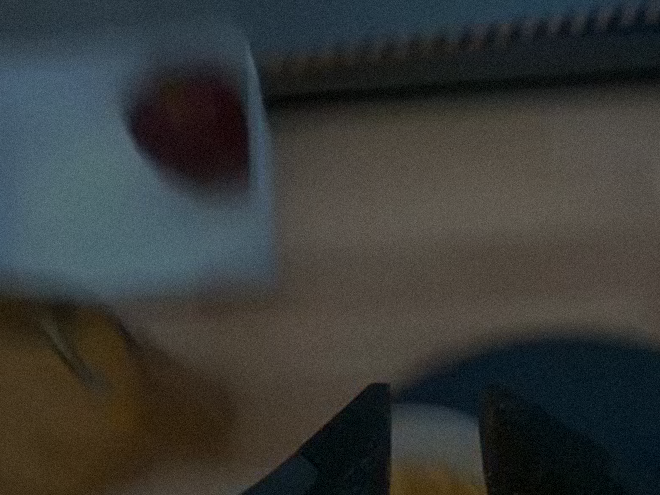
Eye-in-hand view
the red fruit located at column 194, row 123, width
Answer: About 6.4 centimeters.
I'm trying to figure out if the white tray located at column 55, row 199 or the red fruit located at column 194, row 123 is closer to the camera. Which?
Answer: The red fruit.
